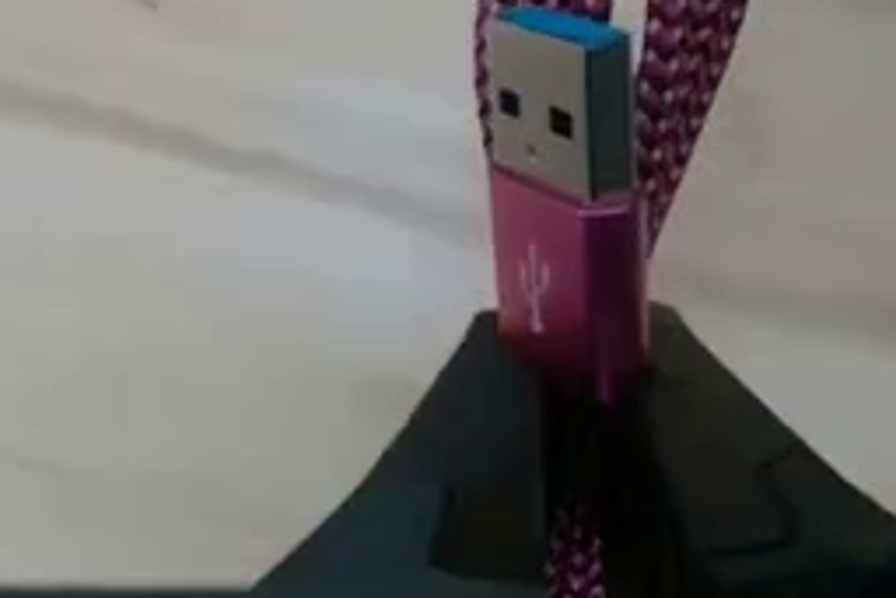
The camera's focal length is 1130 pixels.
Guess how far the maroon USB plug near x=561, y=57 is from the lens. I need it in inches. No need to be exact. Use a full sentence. The z-distance from the camera to the maroon USB plug near x=561, y=57 is 3 inches.
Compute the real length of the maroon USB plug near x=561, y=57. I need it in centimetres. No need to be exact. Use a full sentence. Along its longest axis, the maroon USB plug near x=561, y=57 measures 3 centimetres.
